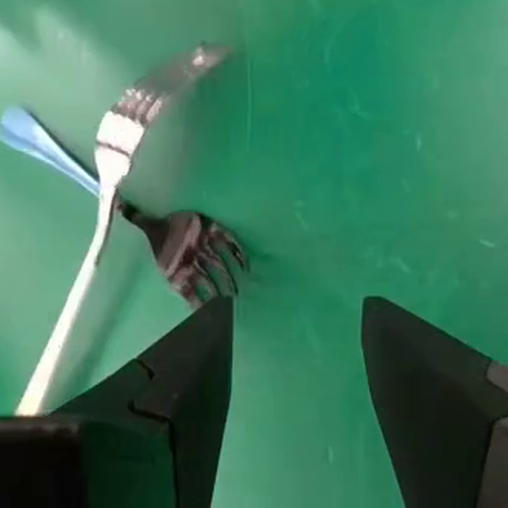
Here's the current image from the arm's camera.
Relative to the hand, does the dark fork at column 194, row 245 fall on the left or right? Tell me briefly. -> Left, judging by the image.
